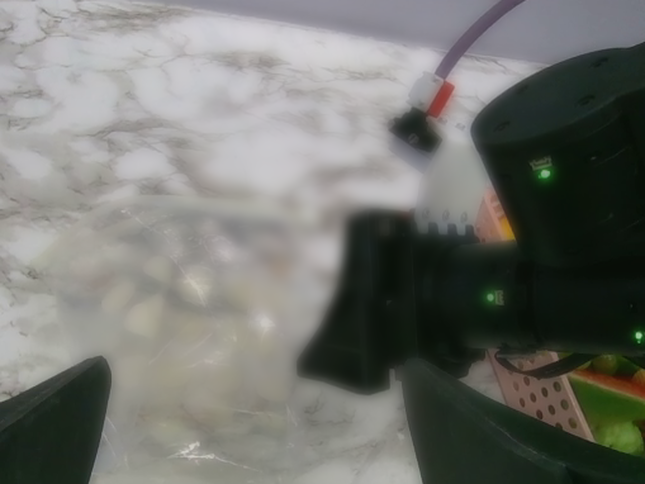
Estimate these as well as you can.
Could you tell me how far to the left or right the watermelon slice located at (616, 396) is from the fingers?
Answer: Right 0.254 m
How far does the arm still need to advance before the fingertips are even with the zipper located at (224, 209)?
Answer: 0.305 m
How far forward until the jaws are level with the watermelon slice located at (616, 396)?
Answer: 0.098 m
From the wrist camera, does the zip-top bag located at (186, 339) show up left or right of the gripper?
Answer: Left
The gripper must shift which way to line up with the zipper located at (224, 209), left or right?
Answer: Left
